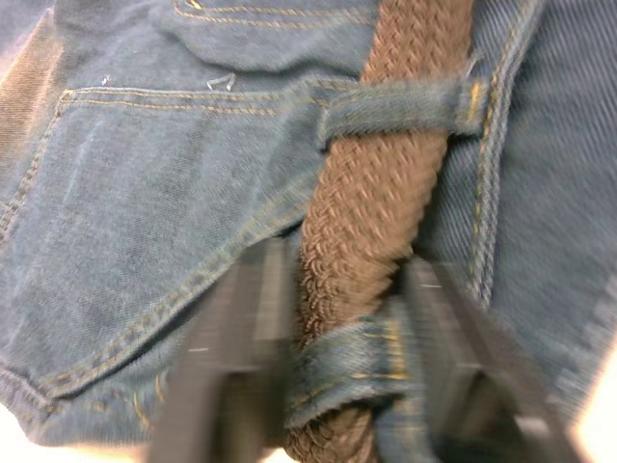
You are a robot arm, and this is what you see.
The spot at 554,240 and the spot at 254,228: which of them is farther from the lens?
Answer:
the spot at 254,228
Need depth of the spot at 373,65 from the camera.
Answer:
10.8 cm
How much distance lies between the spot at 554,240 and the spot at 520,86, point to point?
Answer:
3.9 cm
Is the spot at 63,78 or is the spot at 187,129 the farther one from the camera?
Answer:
the spot at 63,78
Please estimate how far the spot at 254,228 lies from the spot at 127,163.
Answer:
8.6 cm
